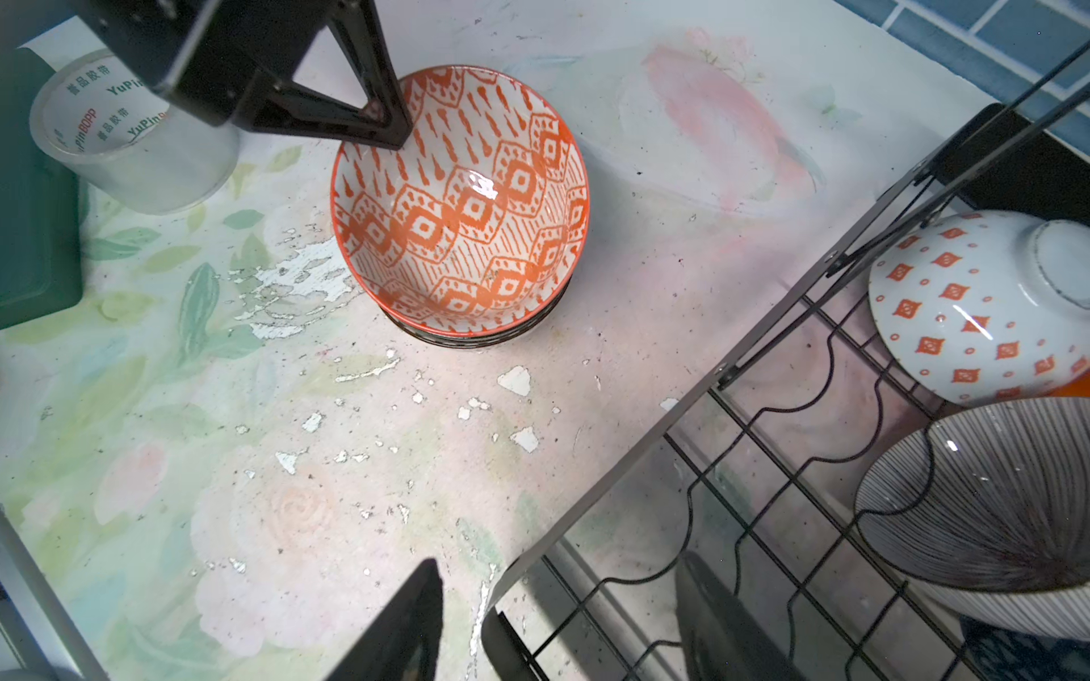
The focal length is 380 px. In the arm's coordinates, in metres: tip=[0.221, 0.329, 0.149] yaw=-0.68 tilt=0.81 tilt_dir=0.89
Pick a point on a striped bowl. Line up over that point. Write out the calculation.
Striped bowl: at (990, 501)
Going straight down, the gripper lands at: (548, 532)
Error right in the image ≈ 0.229 m
Error up in the image ≈ 0.016 m
Image right, in the arm's axes = (cos(yaw), sin(yaw)) = (cos(-0.68), sin(-0.68)) = (0.778, -0.629)
Image up, in the arm's axes = (-sin(yaw), cos(yaw)) = (0.629, 0.778)
Move = error right * image right + error up * image up = 0.229 * (0.778, -0.629) + 0.016 * (0.629, 0.778) = (0.188, -0.132) m
Target = tip + move = (0.221, 0.329) + (0.188, -0.132) = (0.409, 0.197) m
Length of the move = sqrt(0.188^2 + (-0.132)^2) = 0.230 m
Lined up before the move (within 0.02 m)? 0.230 >= 0.02, so no
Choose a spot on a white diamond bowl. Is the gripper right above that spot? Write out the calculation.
White diamond bowl: at (956, 312)
Going straight down, the gripper lands at: (548, 532)
Error right in the image ≈ 0.218 m
Error up in the image ≈ 0.106 m
Image right, in the arm's axes = (cos(yaw), sin(yaw)) = (cos(-0.68), sin(-0.68)) = (0.778, -0.629)
Image up, in the arm's axes = (-sin(yaw), cos(yaw)) = (0.629, 0.778)
Move = error right * image right + error up * image up = 0.218 * (0.778, -0.629) + 0.106 * (0.629, 0.778) = (0.236, -0.055) m
Target = tip + move = (0.221, 0.329) + (0.236, -0.055) = (0.457, 0.274) m
Length of the move = sqrt(0.236^2 + (-0.055)^2) = 0.242 m
Lined up (within 0.02 m)? 0.242 >= 0.02, so no
